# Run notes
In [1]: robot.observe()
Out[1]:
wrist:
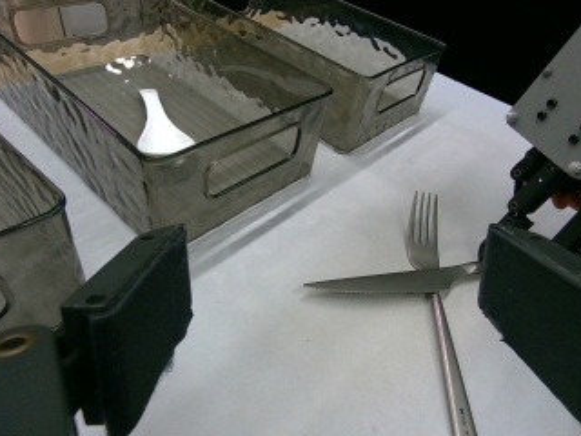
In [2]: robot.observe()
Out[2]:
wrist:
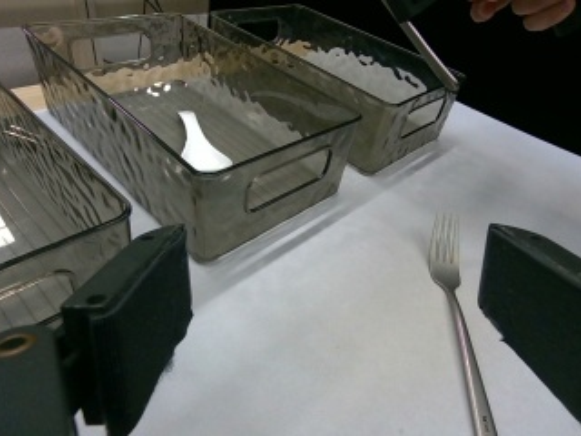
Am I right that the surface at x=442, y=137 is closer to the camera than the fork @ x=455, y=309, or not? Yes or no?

No

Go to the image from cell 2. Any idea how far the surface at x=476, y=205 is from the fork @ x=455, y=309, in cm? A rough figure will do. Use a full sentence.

The real-world distance between the surface at x=476, y=205 and the fork @ x=455, y=309 is approximately 14 centimeters.

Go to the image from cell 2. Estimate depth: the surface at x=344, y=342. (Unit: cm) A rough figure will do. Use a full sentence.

The surface at x=344, y=342 sits 24 centimeters from the camera.

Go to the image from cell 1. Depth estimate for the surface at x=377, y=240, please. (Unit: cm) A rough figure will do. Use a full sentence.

The distance from the camera to the surface at x=377, y=240 is 29 centimeters.

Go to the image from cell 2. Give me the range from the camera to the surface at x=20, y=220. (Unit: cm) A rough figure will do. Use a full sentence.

The depth of the surface at x=20, y=220 is 28 centimeters.

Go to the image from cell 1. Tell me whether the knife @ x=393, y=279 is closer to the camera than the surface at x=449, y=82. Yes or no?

Yes

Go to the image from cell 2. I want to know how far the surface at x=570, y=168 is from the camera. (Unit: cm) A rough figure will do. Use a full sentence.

The estimated depth of the surface at x=570, y=168 from the camera is 47 centimeters.

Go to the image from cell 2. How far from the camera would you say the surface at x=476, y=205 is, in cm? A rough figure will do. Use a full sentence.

From the lens, the surface at x=476, y=205 is about 37 centimeters away.

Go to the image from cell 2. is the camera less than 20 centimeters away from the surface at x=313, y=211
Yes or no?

No

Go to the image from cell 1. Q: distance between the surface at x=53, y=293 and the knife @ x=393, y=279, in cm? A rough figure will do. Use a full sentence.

The estimated distance from the knife @ x=393, y=279 to the surface at x=53, y=293 is 20 centimeters.

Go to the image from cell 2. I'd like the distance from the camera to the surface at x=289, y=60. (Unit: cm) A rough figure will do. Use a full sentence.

The surface at x=289, y=60 appears at a camera distance of 39 centimeters.

